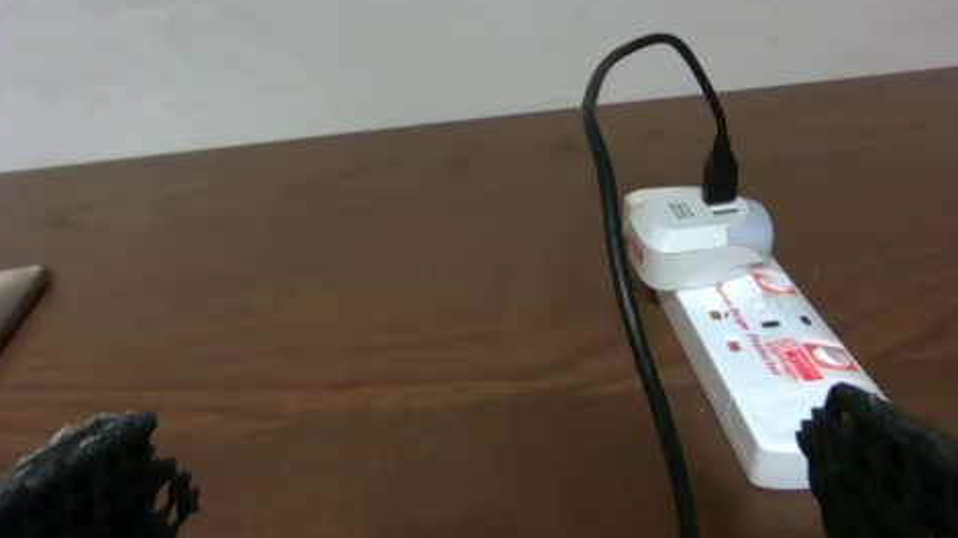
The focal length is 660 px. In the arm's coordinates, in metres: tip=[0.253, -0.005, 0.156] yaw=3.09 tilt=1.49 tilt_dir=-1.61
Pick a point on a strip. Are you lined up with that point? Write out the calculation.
Strip: pixel (765, 357)
Where the gripper would land if lowered vertically: below the picture
Gap right in the picture ≈ 0.121 m
Gap up in the picture ≈ 0.160 m
Picture right, in the arm's axes = (cos(yaw), sin(yaw)) = (cos(3.09), sin(3.09)) = (-0.999, 0.052)
Picture up, in the arm's axes = (-sin(yaw), cos(yaw)) = (-0.052, -0.999)
Move = gap right · picture right + gap up · picture up = 0.121 · (-0.999, 0.052) + 0.160 · (-0.052, -0.999) = (-0.129, -0.154) m
New position = tip + move = (0.253, -0.005) + (-0.129, -0.154) = (0.124, -0.159) m
Distance to move = √((-0.129)² + (-0.154)²) = 0.201 m
Lined up (within 0.02 m)? 0.201 ≥ 0.02, so no
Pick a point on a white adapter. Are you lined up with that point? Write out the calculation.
White adapter: pixel (694, 229)
Where the gripper would land if lowered vertically: below the picture
Gap right in the picture ≈ 0.105 m
Gap up in the picture ≈ 0.221 m
Picture right, in the arm's axes = (cos(yaw), sin(yaw)) = (cos(3.09), sin(3.09)) = (-0.999, 0.052)
Picture up, in the arm's axes = (-sin(yaw), cos(yaw)) = (-0.052, -0.999)
Move = gap right · picture right + gap up · picture up = 0.105 · (-0.999, 0.052) + 0.221 · (-0.052, -0.999) = (-0.116, -0.215) m
New position = tip + move = (0.253, -0.005) + (-0.116, -0.215) = (0.137, -0.220) m
Distance to move = √((-0.116)² + (-0.215)²) = 0.244 m
Lined up (within 0.02 m)? 0.244 ≥ 0.02, so no
